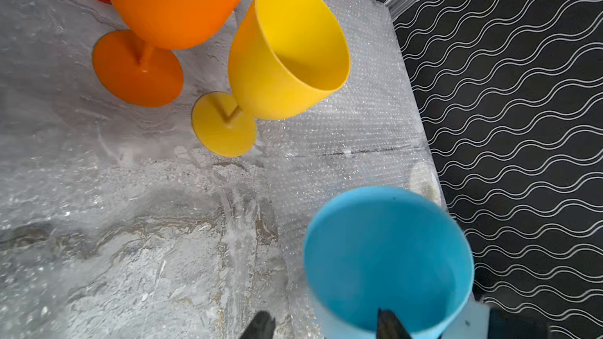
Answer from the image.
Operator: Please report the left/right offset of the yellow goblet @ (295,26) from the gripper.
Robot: left by 2.7cm
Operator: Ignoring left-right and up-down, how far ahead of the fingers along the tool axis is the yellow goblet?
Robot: 18.6cm
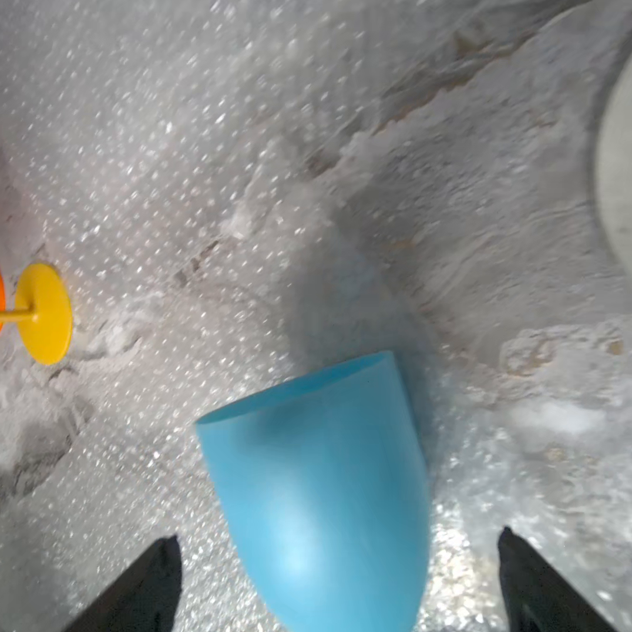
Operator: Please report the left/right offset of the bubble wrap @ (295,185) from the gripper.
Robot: left by 2.8cm
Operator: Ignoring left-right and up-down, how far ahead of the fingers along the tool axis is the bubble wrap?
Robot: 15.1cm
